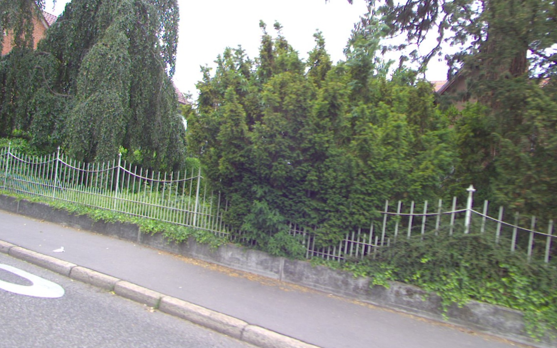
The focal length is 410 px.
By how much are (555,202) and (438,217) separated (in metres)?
1.34

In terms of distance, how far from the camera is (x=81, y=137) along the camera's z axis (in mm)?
11609

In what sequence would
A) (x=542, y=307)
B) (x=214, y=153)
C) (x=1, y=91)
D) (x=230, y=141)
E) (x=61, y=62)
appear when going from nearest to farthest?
(x=542, y=307)
(x=230, y=141)
(x=214, y=153)
(x=1, y=91)
(x=61, y=62)

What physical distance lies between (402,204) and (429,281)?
1.11 m

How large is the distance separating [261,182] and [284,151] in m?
0.88

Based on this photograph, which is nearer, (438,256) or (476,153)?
(438,256)

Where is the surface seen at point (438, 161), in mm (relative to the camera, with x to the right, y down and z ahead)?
(2108, -151, 5443)

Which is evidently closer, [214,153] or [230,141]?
[230,141]

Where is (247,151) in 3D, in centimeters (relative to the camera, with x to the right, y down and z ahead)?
(-49, -33, 633)

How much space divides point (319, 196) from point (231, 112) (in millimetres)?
1778

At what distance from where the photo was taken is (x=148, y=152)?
15.4 m

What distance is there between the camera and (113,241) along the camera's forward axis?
25.7ft

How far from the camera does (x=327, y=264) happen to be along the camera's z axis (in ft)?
19.5

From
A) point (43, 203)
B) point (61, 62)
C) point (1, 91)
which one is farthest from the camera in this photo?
point (61, 62)

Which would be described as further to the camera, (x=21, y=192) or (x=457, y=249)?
(x=21, y=192)

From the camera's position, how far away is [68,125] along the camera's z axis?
553 inches

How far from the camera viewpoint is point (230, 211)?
6896mm

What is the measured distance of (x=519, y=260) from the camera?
4.81 metres

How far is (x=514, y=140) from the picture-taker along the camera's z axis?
5.33m

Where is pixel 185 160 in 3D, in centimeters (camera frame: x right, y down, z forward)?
(-372, -53, 1633)

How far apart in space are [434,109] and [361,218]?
10.3 ft

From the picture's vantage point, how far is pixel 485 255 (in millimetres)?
4967

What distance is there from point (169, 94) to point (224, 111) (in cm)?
968
